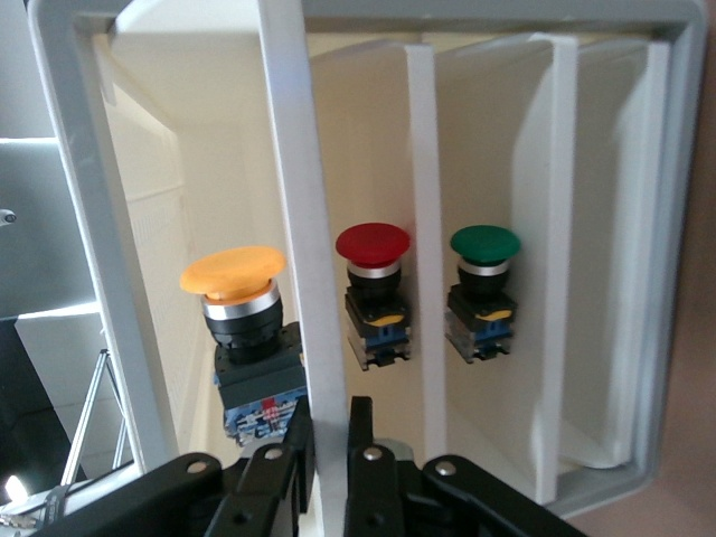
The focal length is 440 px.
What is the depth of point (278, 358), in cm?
19.9
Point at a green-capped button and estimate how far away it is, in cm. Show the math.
Position in the image: (481, 245)
Endpoints: (453, 247), (518, 240)
Apparent size = √((518 - 453)² + (247 - 240)²) = 65 px
True size ≈ 3.6 cm
Distance from the camera = focal length × true size / apparent size = 440 × 3.6 / 65 = 24.4 cm
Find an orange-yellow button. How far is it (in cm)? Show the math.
Position in the image: (235, 274)
Endpoints: (180, 286), (284, 265)
Apparent size = √((284 - 180)² + (286 - 265)²) = 106 px
True size ≈ 4.8 cm
Distance from the camera = focal length × true size / apparent size = 440 × 4.8 / 106 = 19.9 cm
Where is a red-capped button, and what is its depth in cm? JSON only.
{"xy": [374, 245], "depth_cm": 22.1}
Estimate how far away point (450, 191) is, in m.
0.298
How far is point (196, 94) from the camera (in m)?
0.276
